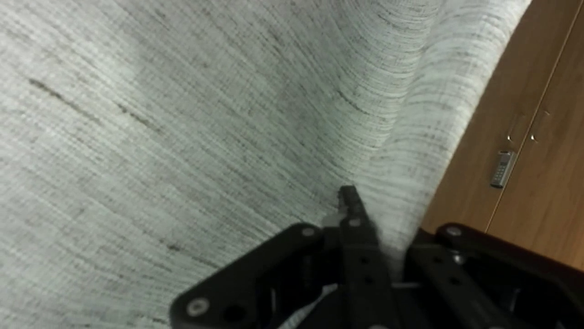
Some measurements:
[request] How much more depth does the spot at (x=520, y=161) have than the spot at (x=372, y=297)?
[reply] 105.6 centimeters
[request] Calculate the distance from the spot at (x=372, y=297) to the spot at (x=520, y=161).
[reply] 129.6 centimeters
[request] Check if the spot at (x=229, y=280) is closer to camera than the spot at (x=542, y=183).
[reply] Yes
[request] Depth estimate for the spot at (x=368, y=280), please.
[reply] 8.9 centimeters
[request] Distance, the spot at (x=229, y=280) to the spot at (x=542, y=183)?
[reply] 124.6 centimeters
